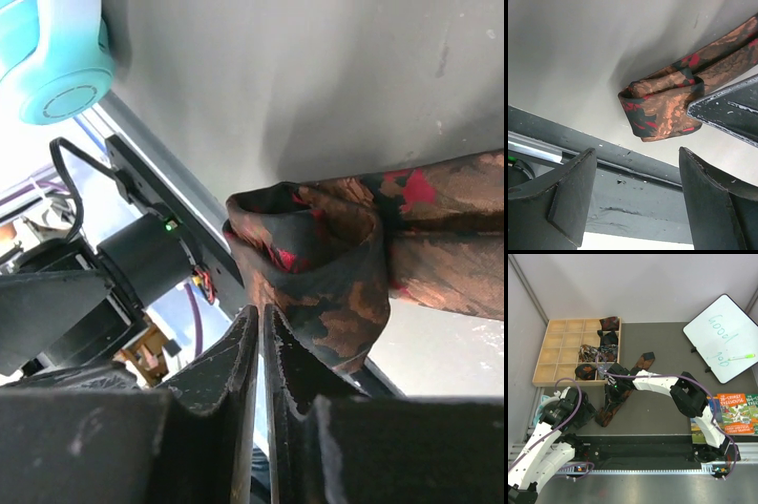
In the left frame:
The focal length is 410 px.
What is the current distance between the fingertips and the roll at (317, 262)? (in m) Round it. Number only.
0.03

